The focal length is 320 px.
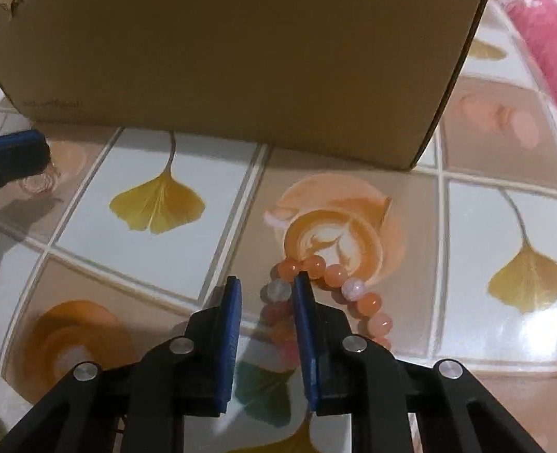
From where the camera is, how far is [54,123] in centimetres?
18.7

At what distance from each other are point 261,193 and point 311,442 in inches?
4.48

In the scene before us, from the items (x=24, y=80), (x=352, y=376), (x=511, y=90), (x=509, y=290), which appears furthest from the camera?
(x=511, y=90)

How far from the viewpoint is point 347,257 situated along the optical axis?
138mm

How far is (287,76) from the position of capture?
122mm

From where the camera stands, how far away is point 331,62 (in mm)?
111

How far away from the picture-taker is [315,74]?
118mm

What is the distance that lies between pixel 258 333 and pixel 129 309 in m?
0.06

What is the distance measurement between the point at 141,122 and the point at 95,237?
0.07m

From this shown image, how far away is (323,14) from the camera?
92 millimetres

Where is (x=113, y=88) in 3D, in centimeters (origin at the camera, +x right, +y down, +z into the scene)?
(-9.1, -7.5, 14.7)

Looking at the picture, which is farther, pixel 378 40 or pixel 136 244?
pixel 136 244

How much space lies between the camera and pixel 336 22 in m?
0.09

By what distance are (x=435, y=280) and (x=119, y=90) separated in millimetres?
187

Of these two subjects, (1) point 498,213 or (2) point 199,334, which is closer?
(2) point 199,334

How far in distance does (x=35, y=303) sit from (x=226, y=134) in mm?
139

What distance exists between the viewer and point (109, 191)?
15.7 centimetres

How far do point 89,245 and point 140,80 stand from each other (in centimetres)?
8.8

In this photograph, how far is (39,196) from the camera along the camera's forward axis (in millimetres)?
157

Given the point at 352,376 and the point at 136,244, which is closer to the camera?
the point at 352,376

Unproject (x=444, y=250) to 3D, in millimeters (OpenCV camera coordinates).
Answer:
(78, 12, 136)

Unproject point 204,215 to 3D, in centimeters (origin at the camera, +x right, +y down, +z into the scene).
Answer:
(-3.5, -0.5, 14.9)

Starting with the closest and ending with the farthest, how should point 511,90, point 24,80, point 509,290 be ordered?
point 509,290 → point 24,80 → point 511,90
